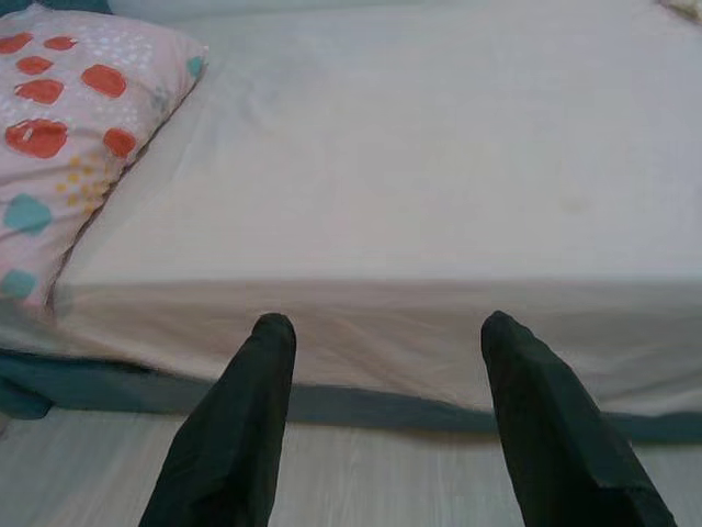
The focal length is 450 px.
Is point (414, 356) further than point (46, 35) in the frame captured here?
No

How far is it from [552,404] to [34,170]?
0.700 m

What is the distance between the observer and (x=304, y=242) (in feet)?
1.774

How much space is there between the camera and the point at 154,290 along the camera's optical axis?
55.8cm

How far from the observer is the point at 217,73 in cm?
87.5

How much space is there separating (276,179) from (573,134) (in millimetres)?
406

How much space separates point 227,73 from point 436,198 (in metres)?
0.551

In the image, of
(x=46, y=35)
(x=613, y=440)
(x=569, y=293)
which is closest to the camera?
(x=613, y=440)

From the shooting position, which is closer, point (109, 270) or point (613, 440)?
point (613, 440)

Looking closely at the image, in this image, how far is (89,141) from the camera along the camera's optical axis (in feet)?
2.138

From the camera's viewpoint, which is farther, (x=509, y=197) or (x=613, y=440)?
(x=509, y=197)

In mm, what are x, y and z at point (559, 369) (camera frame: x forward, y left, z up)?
(79, -37, -19)

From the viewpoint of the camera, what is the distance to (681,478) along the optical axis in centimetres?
70.9

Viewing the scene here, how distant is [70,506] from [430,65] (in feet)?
3.402

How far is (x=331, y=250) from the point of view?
0.525 m

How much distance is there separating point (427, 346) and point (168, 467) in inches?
19.89

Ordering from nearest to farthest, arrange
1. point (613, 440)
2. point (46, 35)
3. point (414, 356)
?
1. point (613, 440)
2. point (414, 356)
3. point (46, 35)

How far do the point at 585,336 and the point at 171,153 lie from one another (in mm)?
647

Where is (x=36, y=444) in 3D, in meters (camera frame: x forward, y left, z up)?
(0.913, 0.650, -0.371)

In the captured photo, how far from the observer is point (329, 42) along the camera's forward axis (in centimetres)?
89.7

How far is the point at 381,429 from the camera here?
815 mm

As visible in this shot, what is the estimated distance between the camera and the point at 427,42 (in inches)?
33.35

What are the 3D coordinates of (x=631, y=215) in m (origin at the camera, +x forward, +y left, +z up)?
(0.494, -0.306, 0.052)
